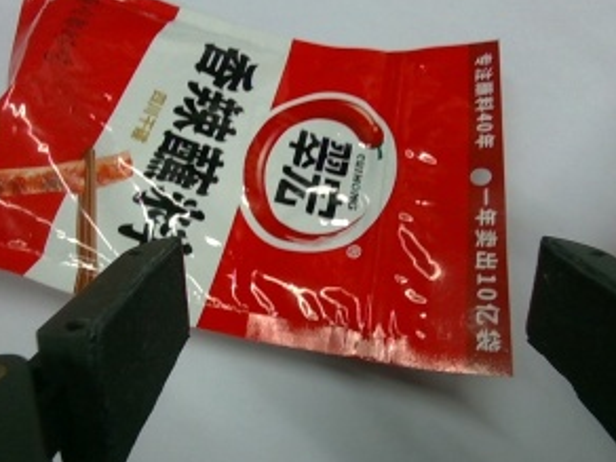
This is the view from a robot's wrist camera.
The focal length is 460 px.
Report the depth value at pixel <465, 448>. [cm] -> 14.8
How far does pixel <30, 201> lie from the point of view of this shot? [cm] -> 15.7
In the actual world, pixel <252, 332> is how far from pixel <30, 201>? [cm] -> 8.8
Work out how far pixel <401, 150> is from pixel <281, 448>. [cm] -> 12.3
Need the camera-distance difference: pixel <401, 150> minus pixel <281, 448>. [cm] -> 4.9
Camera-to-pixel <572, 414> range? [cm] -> 15.7
